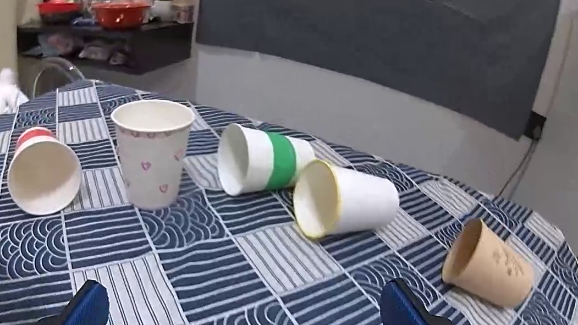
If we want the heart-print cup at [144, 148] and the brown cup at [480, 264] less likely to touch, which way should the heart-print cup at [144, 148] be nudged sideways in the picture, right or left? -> left
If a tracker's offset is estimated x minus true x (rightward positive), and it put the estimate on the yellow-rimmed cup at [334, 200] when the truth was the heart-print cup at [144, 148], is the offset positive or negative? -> positive
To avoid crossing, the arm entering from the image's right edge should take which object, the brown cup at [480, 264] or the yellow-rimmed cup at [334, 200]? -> the brown cup
